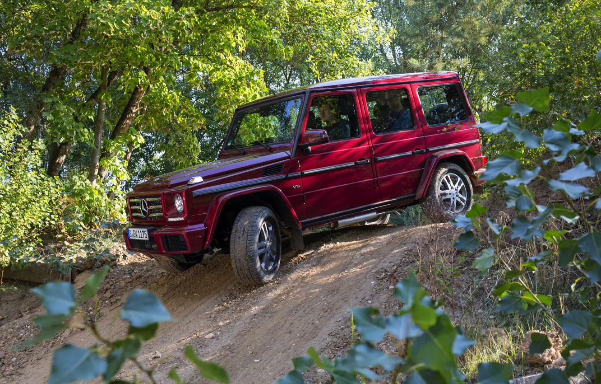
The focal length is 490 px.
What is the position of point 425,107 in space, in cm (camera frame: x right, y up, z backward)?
(162, 109, -630)

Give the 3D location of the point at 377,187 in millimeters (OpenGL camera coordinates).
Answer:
(909, 56, -5742)

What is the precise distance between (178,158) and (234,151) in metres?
4.39

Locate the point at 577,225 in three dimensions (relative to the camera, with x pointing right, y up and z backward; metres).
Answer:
(2.31, -0.28, -4.06)

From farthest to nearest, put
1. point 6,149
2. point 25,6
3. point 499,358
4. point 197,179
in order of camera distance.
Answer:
1. point 25,6
2. point 6,149
3. point 197,179
4. point 499,358

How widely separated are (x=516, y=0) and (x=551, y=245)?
12.8 meters

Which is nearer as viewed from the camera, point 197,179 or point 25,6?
point 197,179

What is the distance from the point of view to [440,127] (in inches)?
250

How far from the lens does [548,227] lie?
394 cm

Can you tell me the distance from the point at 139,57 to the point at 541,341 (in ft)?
24.3

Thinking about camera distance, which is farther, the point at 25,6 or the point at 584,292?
the point at 25,6

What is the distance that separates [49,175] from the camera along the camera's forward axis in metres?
9.30

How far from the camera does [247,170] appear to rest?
4867 millimetres

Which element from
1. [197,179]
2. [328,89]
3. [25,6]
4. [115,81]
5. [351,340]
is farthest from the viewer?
[115,81]

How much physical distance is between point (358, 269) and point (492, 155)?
111 inches

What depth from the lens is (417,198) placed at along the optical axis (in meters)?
6.03

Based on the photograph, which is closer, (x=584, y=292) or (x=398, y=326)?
(x=398, y=326)

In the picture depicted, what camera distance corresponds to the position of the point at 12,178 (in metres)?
6.60

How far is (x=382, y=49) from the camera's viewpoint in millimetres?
22766

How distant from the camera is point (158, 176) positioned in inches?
206

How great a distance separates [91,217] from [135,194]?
3.61 meters

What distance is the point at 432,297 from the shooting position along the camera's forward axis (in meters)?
3.42

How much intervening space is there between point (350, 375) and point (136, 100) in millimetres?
9319
